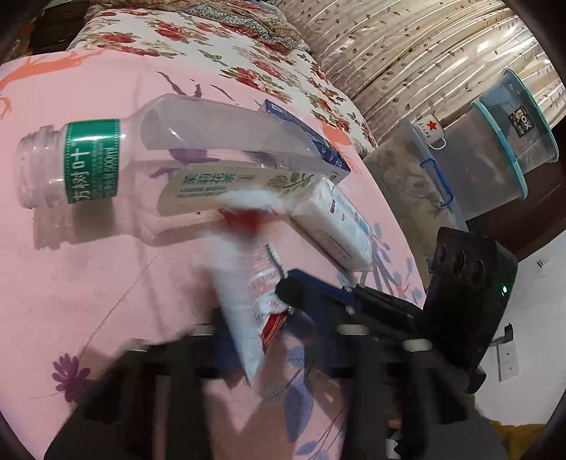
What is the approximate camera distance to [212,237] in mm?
141

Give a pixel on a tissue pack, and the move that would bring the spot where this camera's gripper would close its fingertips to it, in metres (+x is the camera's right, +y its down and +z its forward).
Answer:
(333,226), offset (0.050, -0.044, 0.058)

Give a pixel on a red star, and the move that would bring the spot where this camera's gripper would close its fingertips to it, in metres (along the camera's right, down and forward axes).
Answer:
(431,125), offset (0.487, -0.388, 0.354)

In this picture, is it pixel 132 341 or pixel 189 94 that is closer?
pixel 132 341

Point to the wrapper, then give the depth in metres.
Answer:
[262,280], 0.148 metres

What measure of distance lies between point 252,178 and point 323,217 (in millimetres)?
84

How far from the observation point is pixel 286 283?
0.139 metres

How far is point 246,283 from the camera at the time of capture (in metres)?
0.142

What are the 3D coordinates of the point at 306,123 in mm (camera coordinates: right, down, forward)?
(61, -237, 403)

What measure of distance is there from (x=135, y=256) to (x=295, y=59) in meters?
1.510

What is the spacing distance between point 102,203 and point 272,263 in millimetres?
125

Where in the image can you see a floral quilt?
(212, 46)

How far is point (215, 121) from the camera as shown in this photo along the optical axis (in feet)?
0.316

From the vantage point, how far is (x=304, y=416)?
11.8cm

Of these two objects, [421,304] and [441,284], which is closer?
[441,284]

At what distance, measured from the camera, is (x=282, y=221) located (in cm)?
19.6

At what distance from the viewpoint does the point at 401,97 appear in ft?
3.147

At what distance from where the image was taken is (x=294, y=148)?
0.459 ft

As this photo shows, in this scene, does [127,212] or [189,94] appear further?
[189,94]

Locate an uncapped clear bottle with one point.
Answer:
(106,163)

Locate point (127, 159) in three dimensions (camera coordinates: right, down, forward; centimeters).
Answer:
(-6.8, -3.6, 7.7)

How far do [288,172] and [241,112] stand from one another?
5.1 cm
